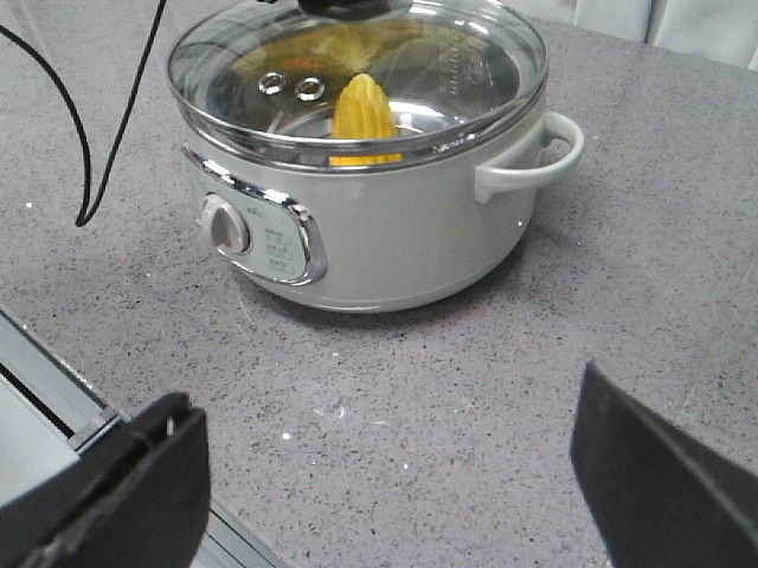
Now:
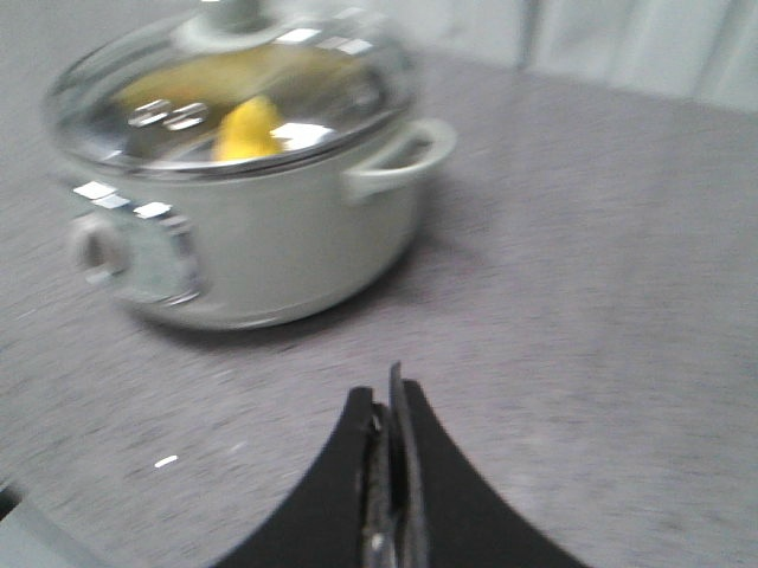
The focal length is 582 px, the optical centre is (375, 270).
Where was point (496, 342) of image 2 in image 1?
[614, 348]
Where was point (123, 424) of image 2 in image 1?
[244, 395]
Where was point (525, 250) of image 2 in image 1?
[645, 249]
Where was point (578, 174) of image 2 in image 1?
[705, 168]
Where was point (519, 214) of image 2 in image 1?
[639, 209]
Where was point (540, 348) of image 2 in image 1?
[661, 358]
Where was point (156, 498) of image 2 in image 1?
[278, 472]
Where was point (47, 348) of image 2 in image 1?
[171, 313]
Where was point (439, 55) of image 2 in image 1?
[553, 24]
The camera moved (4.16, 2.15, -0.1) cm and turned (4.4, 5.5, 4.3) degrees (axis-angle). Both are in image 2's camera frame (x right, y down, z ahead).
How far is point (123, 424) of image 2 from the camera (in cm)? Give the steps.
Match in image 1: (244, 395)
Lens distortion: small
Without the rotation = (244, 395) rotated by (-4.4, -5.5, -4.3) degrees = (192, 459)
Shift in x = 192 − 123 = 69 px
Pixels from centre = 192 − 375 = -183 px
Depth = (focal length × move right − pixels from centre × move ahead) / shift = (582 × 4.16 − (-183) × (-0.1)) / 69 = (2421.12 − 18.3) / 69 = 2402.82 / 69 = 34.8 cm
